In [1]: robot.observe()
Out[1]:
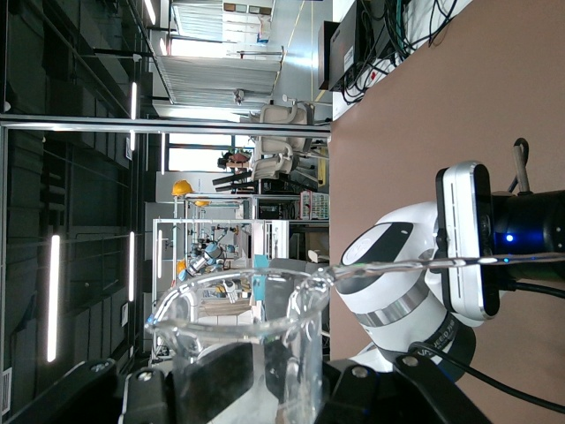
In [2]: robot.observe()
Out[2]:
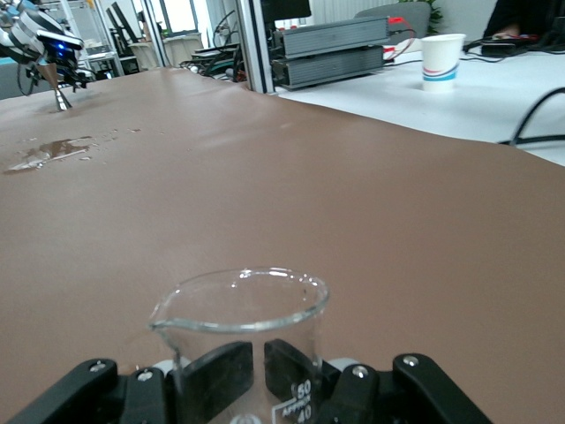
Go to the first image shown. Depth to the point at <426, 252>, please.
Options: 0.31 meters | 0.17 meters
0.31 meters
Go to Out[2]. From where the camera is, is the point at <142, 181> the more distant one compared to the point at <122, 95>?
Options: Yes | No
No
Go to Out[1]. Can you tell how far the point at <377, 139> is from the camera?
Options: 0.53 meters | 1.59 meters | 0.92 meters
0.92 meters
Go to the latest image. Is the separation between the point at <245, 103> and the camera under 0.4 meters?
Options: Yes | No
No
